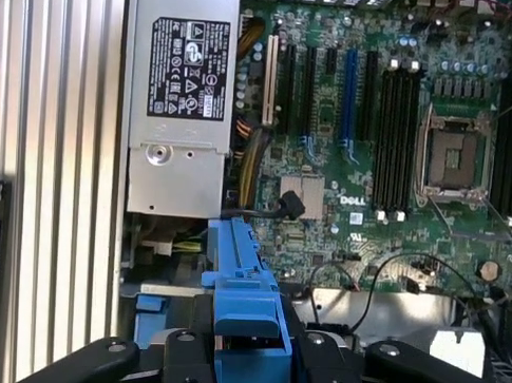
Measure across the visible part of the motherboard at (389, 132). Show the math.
Real size ≈ 25.3 cm
Endpoints: (387, 255), (392, 10)
Apparent size = √((392 - 387)² + (255 - 10)²) = 245 px
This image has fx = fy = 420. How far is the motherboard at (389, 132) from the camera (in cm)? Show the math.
Distance from the camera = focal length × real size / apparent size = 420 × 25.3 / 245 = 43.4 cm
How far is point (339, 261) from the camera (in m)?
0.435
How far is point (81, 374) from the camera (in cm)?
9.0
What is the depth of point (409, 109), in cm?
42.2
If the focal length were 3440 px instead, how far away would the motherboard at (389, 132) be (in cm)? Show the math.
Distance from the camera = focal length × real size / apparent size = 3440 × 25.3 / 245 = 355.2 cm
